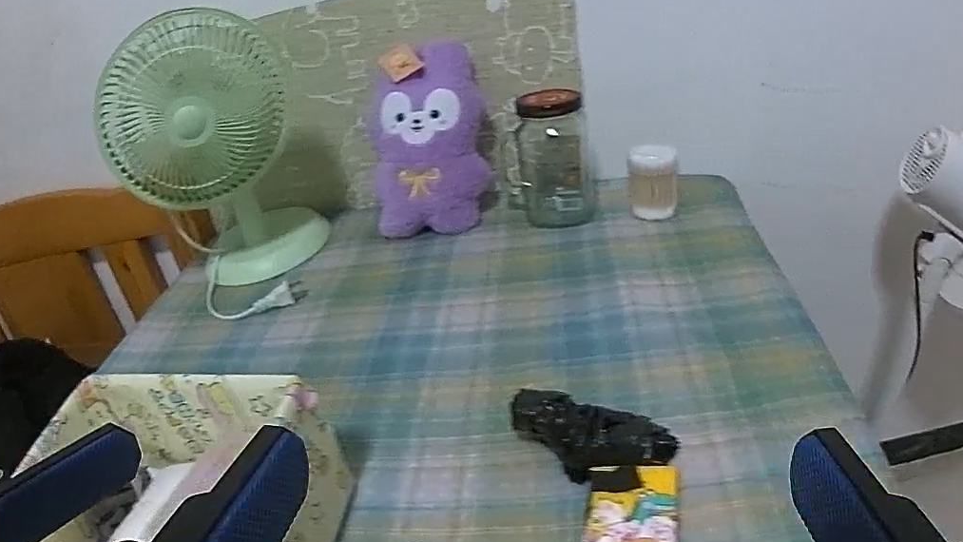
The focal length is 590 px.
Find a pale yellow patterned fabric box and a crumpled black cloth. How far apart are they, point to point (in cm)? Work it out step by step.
Pale yellow patterned fabric box: pixel (192, 411), depth ≈ 32.3 cm
Crumpled black cloth: pixel (589, 434), depth ≈ 34.9 cm
Difference in the image plane ≈ 25.7 cm
Depth difference = 34.9 − 32.3 = 2.6 cm
Distance = √(difference in the image plane² + depth difference²) = √(25.7² + 2.6²) = 25.8 cm
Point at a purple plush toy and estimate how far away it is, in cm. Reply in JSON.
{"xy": [424, 143], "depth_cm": 62.4}
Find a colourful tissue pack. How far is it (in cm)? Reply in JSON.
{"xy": [635, 527], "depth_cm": 28.7}
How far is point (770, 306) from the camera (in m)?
0.480
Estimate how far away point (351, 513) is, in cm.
33.9
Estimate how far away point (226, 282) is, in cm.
62.4
